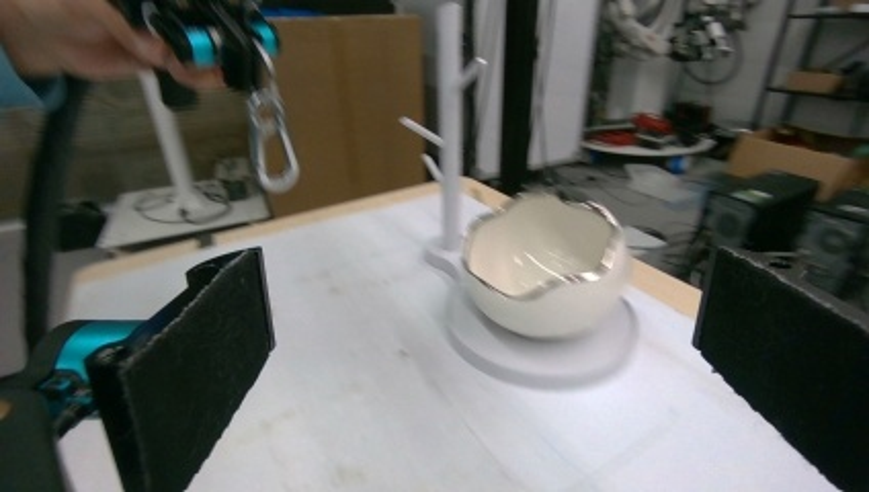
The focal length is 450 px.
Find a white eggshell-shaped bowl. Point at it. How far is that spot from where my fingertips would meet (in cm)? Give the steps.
Where the fingertips would meet: pixel (469, 271), depth ≈ 11.2 cm
White eggshell-shaped bowl: pixel (544, 253), depth ≈ 41.3 cm
Forward = object depth - fingertip depth = 41.3 - 11.2 = 30.1 cm
Right of the fingertips ≈ 9.3 cm
Down from the fingertips ≈ 0.1 cm
Total distance = √(forward² + right² + down²) = √(30.1² + 9.3² + 0.1²) = 31.5 cm
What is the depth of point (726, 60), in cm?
290.8
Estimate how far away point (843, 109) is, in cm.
244.1
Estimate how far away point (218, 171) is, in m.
2.383
